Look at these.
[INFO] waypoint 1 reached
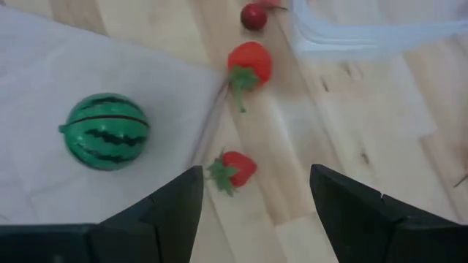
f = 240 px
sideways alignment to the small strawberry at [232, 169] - Left: 1.2 centimeters.
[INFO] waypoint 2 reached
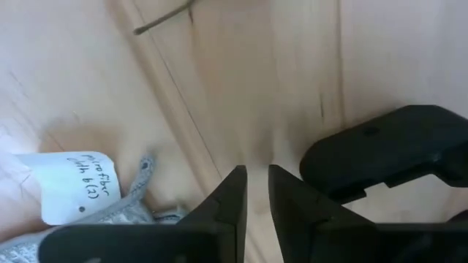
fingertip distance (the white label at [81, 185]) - 7.9 centimeters.
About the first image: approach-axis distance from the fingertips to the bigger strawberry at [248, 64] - 11.0 centimeters.
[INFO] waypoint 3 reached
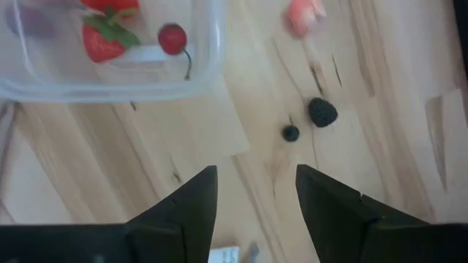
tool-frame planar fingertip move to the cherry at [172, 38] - Left: 6.2 centimeters, up: 6.0 centimeters.
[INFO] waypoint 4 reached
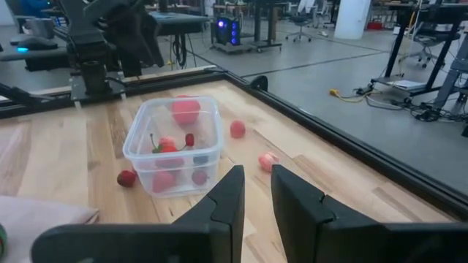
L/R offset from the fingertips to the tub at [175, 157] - Left: 7.9 centimeters.
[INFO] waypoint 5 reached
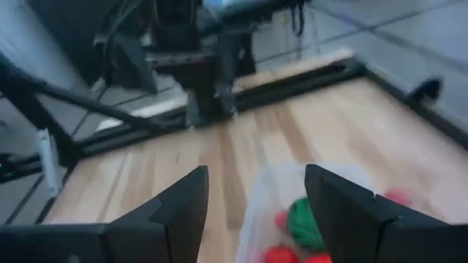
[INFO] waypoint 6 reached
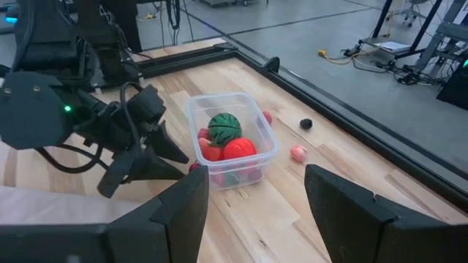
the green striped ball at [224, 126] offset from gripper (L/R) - Left: 2.9 centimeters.
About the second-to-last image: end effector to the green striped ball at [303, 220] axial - 11.4 centimeters.
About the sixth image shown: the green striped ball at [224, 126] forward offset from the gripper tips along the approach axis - 29.6 centimeters.
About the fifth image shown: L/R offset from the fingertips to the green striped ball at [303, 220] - Right: 6.4 centimeters.
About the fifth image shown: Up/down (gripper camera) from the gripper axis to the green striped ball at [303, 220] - Down.
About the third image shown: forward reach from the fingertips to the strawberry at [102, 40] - 8.6 centimeters.
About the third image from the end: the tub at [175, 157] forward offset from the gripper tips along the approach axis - 15.1 centimeters.
